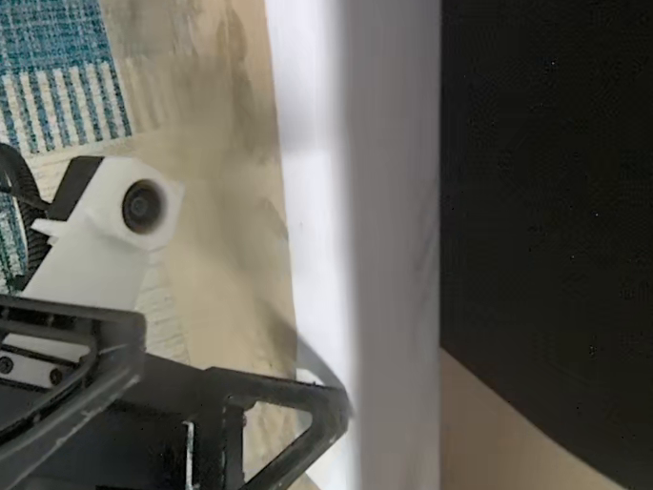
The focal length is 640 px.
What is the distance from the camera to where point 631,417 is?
0.111 meters

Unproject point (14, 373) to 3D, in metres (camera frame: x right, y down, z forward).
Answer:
(-0.091, 0.035, 0.207)

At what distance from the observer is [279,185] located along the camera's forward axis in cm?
25.8

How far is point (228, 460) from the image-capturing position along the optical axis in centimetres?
27.7

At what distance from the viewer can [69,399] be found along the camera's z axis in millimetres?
183

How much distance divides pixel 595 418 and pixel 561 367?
11 millimetres

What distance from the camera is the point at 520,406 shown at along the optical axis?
0.143 meters

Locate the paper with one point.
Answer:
(352,127)

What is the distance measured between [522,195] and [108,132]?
56.8cm

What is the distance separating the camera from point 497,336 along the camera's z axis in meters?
0.144

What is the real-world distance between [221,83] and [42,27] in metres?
0.394

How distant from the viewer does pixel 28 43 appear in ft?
1.978

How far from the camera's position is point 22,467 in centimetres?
18.5

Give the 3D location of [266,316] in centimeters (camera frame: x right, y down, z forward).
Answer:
(-2.7, 3.1, 32.5)
